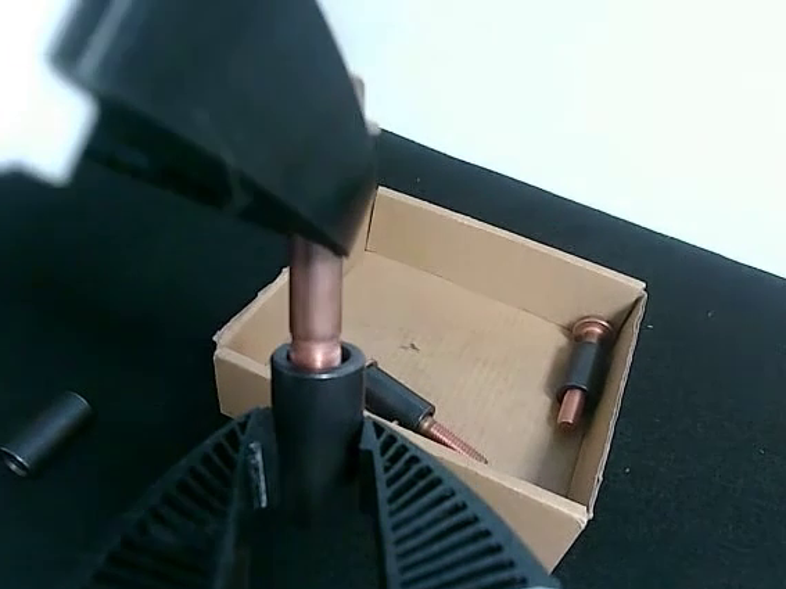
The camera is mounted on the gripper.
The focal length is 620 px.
Width of the loose sleeve please. Give it in cm.
1.5 cm

Estimate the distance from the camera to the loose sleeve. Give it in cm.
25.0 cm

